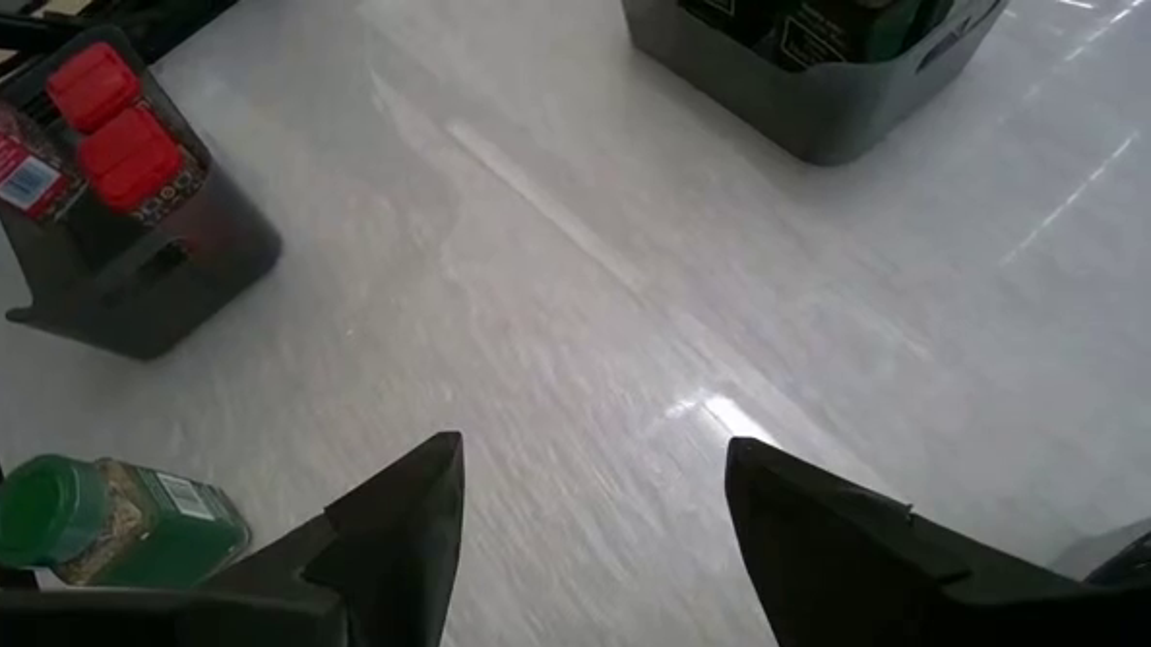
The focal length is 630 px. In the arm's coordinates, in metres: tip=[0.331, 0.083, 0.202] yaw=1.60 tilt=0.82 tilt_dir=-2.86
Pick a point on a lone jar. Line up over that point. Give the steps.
Lone jar: pixel (95, 512)
Where the gripper would land: (678, 569)
Error right in the image ≈ -0.235 m
Error up in the image ≈ 0.019 m
Image right, in the arm's axes = (cos(yaw), sin(yaw)) = (cos(1.60), sin(1.60)) = (-0.029, 1.000)
Image up, in the arm's axes = (-sin(yaw), cos(yaw)) = (-1.000, -0.029)
Move = error right * image right + error up * image up = -0.235 * (-0.029, 1.000) + 0.019 * (-1.000, -0.029) = (-0.012, -0.236) m
Target = tip + move = (0.331, 0.083) + (-0.012, -0.236) = (0.319, -0.153) m
Distance to move = sqrt((-0.012)^2 + (-0.236)^2) = 0.236 m
Lined up already (within 0.02 m)? 0.236 >= 0.02, so no
